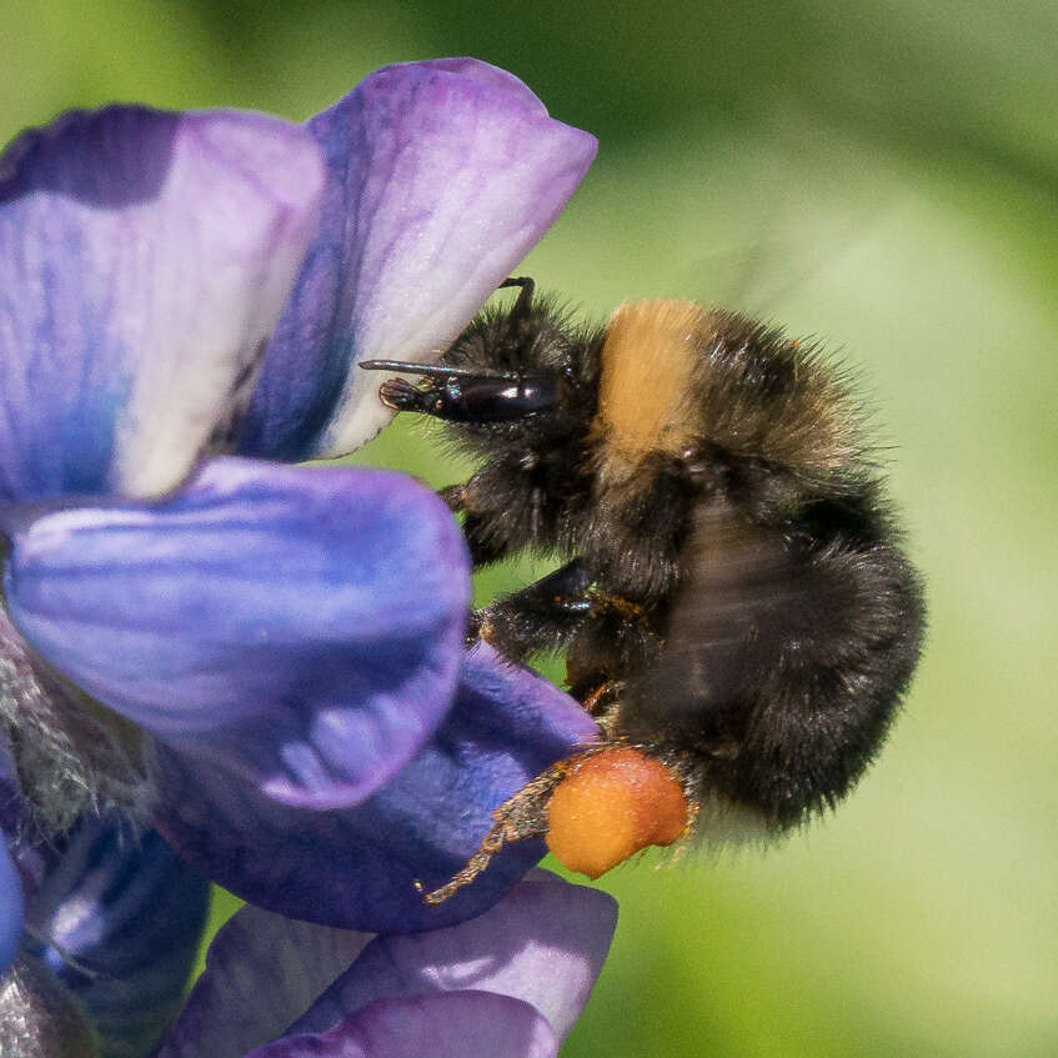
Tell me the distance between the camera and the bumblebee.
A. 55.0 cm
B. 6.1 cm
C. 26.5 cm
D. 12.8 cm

B. 6.1 cm

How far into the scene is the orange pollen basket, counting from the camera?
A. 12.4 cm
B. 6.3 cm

B. 6.3 cm

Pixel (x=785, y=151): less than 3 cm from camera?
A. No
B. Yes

A. No

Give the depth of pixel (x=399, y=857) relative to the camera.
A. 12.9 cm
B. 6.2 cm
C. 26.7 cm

B. 6.2 cm

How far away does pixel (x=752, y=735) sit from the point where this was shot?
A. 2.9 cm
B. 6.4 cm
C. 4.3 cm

B. 6.4 cm

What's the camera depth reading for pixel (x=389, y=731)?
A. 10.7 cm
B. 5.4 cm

B. 5.4 cm

